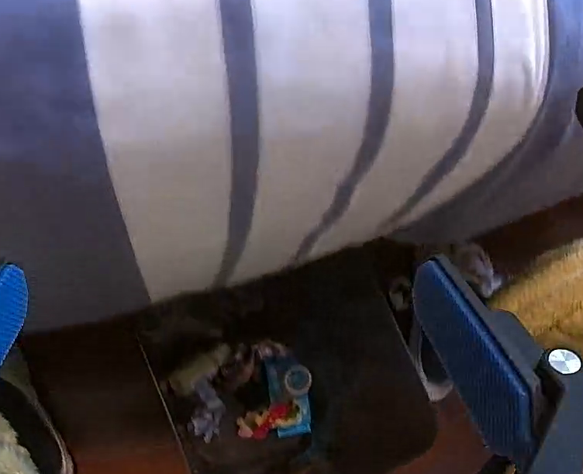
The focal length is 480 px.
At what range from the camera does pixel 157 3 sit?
123 mm

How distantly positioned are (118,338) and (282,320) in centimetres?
19.2

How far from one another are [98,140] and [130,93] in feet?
0.062

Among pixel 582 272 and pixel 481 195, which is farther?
pixel 582 272

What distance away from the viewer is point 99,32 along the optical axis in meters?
0.120

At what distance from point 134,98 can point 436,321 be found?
10.6 cm

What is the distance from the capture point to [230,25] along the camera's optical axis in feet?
0.440

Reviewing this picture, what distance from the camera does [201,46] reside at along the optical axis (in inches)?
5.28

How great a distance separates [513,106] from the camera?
0.662ft

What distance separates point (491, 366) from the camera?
0.079 metres

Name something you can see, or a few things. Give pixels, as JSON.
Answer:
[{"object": "dark bin", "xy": [367, 326]}]

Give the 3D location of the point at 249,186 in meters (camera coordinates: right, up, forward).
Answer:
(-0.016, 0.020, 0.184)

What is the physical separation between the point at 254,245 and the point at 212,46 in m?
0.126

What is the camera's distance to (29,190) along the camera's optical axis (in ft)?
0.469

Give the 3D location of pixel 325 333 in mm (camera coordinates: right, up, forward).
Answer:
(42, -117, 573)

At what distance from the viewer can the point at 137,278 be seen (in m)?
0.235

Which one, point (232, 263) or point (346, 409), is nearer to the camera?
point (232, 263)
